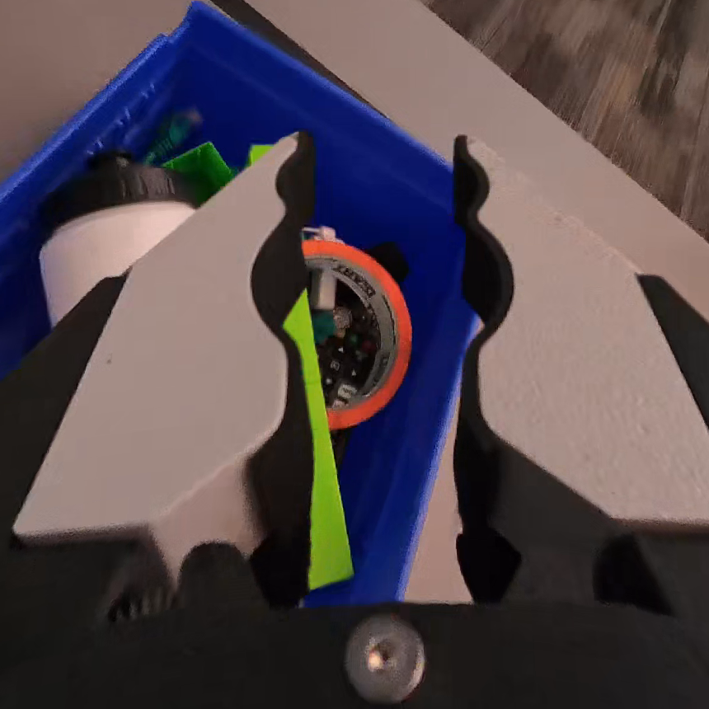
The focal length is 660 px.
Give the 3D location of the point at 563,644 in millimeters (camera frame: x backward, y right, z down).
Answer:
(-57, 16, 21)

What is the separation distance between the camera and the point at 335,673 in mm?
57

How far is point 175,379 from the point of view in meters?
0.082

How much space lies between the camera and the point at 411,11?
552 mm

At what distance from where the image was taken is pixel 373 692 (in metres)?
0.060

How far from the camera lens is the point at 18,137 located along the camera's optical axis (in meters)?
0.370

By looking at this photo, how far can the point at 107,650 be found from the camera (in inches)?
2.32

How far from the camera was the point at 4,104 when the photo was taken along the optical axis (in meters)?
0.372

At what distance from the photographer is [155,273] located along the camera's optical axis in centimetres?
9.6

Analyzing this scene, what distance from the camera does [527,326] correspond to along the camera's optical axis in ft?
0.281
